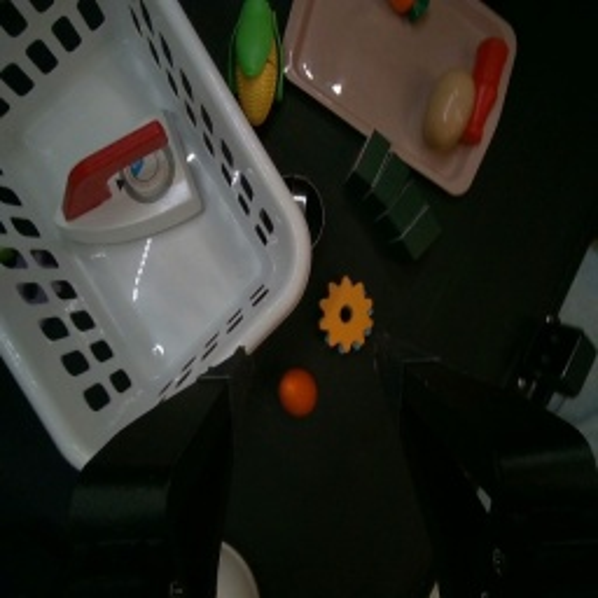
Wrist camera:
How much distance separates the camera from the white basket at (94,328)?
~12.4 in

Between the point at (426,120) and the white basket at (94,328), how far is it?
~13.0 in

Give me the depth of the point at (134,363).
~13.1 in

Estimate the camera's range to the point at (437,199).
~14.1 in

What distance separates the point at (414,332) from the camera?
~14.0 in

